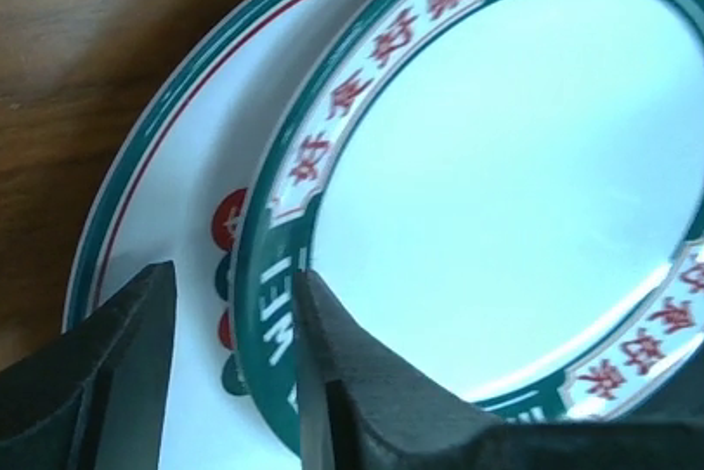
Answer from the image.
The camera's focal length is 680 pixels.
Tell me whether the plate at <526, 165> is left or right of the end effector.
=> right
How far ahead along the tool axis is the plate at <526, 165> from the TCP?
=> 59 mm
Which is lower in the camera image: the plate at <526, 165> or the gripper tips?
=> the gripper tips
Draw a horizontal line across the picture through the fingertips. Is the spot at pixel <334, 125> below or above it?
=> above
